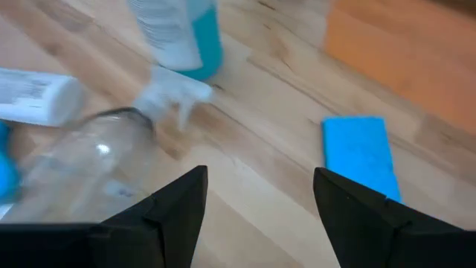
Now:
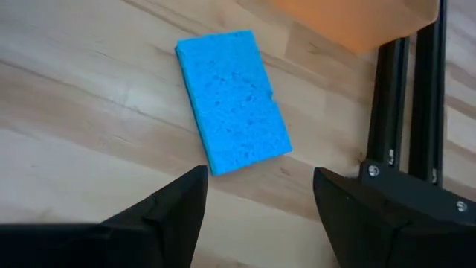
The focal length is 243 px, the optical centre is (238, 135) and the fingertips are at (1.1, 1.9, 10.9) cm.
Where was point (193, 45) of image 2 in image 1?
[335, 121]
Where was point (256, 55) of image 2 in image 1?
[384, 136]
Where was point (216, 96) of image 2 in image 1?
[345, 160]
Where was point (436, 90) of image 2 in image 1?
out of view
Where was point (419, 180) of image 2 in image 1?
out of view
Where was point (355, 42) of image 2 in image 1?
out of view
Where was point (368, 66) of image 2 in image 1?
out of view
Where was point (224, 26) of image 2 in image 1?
[360, 110]
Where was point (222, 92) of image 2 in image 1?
[350, 158]
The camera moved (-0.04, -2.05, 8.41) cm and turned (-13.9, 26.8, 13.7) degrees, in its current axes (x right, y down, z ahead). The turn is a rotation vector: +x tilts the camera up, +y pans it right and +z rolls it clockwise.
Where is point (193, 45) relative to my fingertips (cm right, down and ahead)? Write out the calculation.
Same point in image 1: (335, 121)
Lens distortion: small, but the point shifts too little to triangulate reliably
Estimated depth ~ 17.9 cm
Right of the camera = (x - centre x) * depth / focal length = (193 - 238) * 17.9 / 243 = -3.3 cm
Down from the camera = (y - centre y) * depth / focal length = (45 - 135) * 17.9 / 243 = -6.6 cm
Offset = (right, down, depth) - fingertips = (-3.3, -6.6, 17.9) - (1.1, 1.9, 10.9) = (-4.4, -8.5, 7.0) cm
Between the fingers? no
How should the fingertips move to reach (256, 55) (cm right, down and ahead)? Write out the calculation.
Same point in image 1: (384, 136)
Lens distortion: small
Corrected for the turn = (384, 136) rotated by (13.9, -26.8, -13.7) degrees = (249, 61)
Shift in x = 249 - 256 = -7 px, too small to triangulate
Estimated depth ~ 19.5 cm
Right of the camera = (x - centre x) * depth / focal length = (256 - 238) * 19.5 / 243 = 1.4 cm
Down from the camera = (y - centre y) * depth / focal length = (55 - 135) * 19.5 / 243 = -6.4 cm
Offset = (right, down, depth) - fingertips = (1.4, -6.4, 19.5) - (1.1, 1.9, 10.9) = (0.3, -8.3, 8.6) cm
Between the fingers? no
